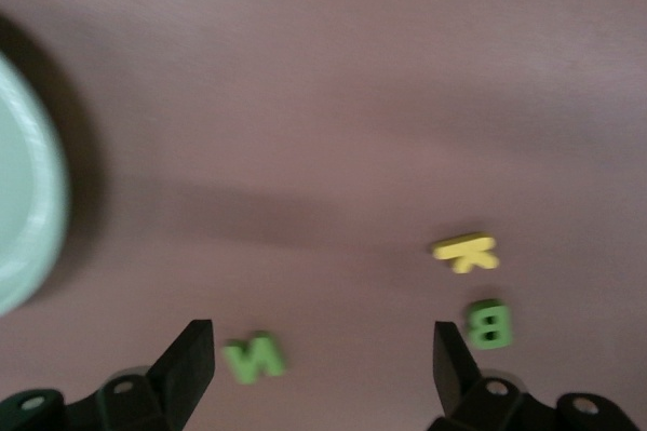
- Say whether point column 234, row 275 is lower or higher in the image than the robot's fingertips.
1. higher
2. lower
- 1
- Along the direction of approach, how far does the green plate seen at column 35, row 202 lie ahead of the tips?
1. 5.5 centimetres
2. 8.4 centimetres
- 2
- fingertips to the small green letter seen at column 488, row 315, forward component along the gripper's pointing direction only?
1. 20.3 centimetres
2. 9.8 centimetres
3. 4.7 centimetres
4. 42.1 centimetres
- 2
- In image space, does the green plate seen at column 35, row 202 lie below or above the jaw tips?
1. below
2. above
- 2
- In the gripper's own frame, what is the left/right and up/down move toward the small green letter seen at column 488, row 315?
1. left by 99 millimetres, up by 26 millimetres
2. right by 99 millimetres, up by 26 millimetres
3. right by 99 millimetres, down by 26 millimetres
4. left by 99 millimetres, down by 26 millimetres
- 3
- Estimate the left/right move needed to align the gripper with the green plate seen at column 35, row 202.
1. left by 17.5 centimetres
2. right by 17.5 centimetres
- 1
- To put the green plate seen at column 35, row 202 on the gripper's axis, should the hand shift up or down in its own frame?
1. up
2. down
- 1
